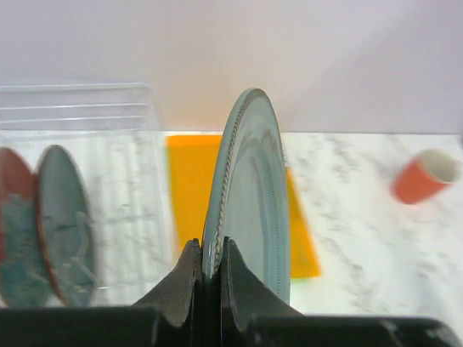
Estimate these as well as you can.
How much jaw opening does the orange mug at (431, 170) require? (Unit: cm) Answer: Approximately 7.6 cm.
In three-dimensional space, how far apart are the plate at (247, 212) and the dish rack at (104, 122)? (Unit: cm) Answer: I'd say 51.3 cm.
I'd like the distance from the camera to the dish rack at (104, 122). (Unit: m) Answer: The camera is 0.638 m from the dish rack at (104, 122).
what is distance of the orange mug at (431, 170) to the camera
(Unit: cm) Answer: Somewhere near 63.5 cm.
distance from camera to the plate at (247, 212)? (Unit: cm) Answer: About 21.3 cm from the camera.
